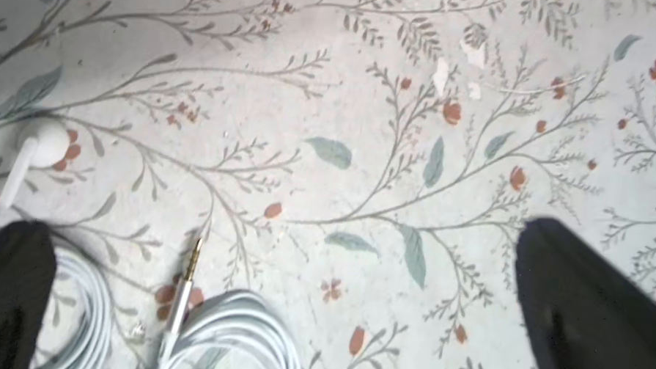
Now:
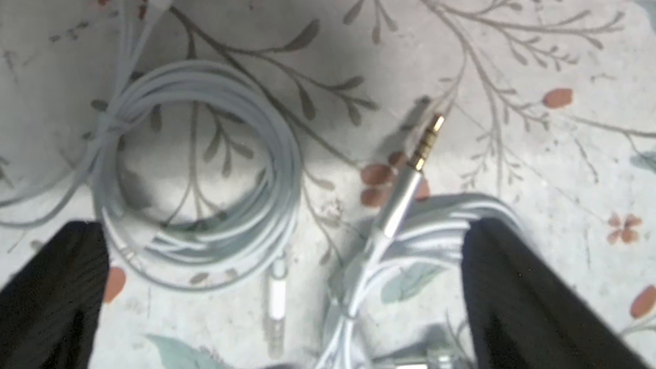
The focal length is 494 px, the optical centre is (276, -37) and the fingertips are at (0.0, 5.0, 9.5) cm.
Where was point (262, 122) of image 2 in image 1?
[82, 275]
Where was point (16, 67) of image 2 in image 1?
out of view
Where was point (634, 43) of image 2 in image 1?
[309, 166]
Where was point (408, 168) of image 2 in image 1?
[185, 283]
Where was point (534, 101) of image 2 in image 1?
[259, 215]
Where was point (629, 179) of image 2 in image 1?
[327, 254]
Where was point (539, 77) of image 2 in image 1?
[259, 199]
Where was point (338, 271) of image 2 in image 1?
out of view
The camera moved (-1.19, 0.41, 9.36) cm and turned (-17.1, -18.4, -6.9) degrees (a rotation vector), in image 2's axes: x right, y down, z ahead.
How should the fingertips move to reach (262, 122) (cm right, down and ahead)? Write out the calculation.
In image 1: (82, 275)
Lens distortion: small, but non-square pixels can throw off triangulation
Depth by eye ≈ 12.1 cm
Right of the camera ≈ -0.4 cm
Down from the camera ≈ 3.6 cm
Offset = (right, down, depth) - fingertips = (-0.4, 3.6, 12.1) - (0.0, 5.0, 9.5) = (-0.4, -1.4, 2.6) cm
Would closing now pinch that exact spot? no
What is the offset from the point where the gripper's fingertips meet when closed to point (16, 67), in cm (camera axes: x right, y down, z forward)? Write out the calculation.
In image 1: out of view, so can't triangulate
Depth by eye ≈ 11.5 cm
Right of the camera = (x - centre x) × depth / focal length = (16 - 276) × 11.5 / 494 = -6.1 cm
Down from the camera = (y - centre y) × depth / focal length = (67 - (-37)) × 11.5 / 494 = 2.4 cm
Offset = (right, down, depth) - fingertips = (-6.1, 2.4, 11.5) - (0.0, 5.0, 9.5) = (-6.1, -2.6, 2.0) cm
Would closing now pinch that exact spot? no
